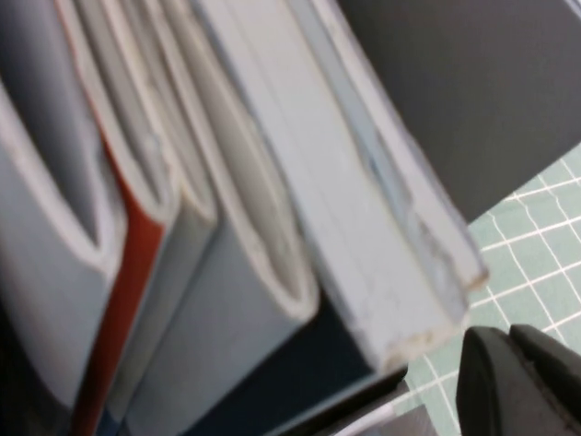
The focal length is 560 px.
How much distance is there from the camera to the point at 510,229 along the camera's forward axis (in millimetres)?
557

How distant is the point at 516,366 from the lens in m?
0.094

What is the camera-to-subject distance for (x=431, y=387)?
1.332ft

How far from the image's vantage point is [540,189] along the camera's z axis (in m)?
0.606

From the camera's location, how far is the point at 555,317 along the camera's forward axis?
0.513m

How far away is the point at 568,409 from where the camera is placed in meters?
0.086

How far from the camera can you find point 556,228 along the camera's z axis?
587 mm

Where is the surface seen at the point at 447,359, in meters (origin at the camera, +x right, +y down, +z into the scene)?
(0.119, 0.108, 0.427)

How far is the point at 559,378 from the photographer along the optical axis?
0.092 m

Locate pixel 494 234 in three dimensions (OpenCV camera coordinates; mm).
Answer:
(197, 16, 541)

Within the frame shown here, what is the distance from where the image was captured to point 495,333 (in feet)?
0.357
